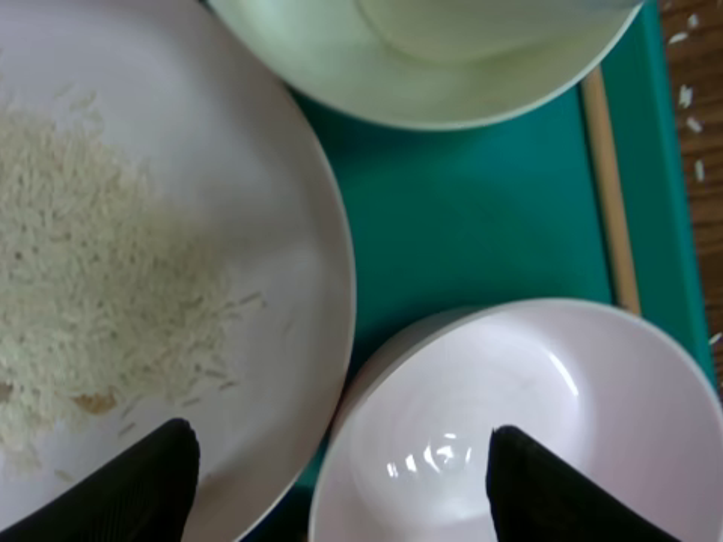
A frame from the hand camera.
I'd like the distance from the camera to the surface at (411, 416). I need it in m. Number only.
0.171
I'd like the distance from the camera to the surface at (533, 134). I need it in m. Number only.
0.170
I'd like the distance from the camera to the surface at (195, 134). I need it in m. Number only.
0.133
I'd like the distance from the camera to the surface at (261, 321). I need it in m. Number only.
0.151
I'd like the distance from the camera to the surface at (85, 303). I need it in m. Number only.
0.141
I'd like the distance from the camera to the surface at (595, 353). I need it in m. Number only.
0.159
